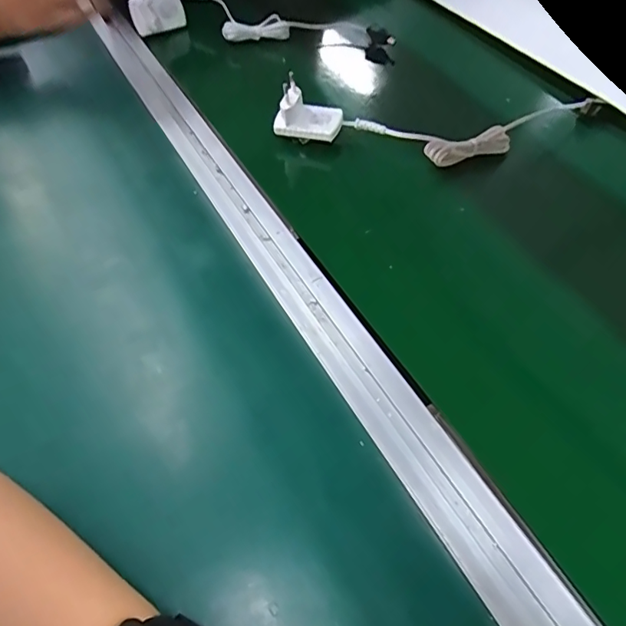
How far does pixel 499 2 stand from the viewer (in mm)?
715

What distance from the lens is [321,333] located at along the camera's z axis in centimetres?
35.8

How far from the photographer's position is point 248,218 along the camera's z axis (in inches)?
17.09

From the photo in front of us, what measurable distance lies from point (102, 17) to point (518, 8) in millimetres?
558

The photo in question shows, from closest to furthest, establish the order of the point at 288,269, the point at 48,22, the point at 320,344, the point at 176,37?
the point at 320,344, the point at 288,269, the point at 48,22, the point at 176,37

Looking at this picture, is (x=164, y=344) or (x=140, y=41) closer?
(x=164, y=344)

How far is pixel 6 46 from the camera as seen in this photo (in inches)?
23.47

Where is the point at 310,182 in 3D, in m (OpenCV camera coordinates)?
(-0.003, -0.132, 0.517)

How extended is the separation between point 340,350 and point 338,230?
23.3 cm

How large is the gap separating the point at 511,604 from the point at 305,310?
213mm

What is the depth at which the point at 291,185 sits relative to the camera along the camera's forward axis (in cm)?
52.3

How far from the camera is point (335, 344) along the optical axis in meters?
0.354

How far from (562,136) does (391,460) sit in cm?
36.6

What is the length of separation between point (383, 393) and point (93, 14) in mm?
554

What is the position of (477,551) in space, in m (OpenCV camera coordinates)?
(0.088, 0.127, 0.273)

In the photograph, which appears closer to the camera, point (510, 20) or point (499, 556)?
point (499, 556)

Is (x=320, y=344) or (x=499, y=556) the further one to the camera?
(x=320, y=344)

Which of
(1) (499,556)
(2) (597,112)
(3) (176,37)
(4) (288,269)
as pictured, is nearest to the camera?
(1) (499,556)

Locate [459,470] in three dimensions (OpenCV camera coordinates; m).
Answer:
(0.086, 0.093, 0.302)

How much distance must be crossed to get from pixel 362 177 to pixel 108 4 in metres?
0.375

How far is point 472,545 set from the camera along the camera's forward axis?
27.5 cm

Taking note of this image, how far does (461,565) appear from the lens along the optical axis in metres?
0.266

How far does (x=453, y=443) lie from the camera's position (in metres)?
0.313
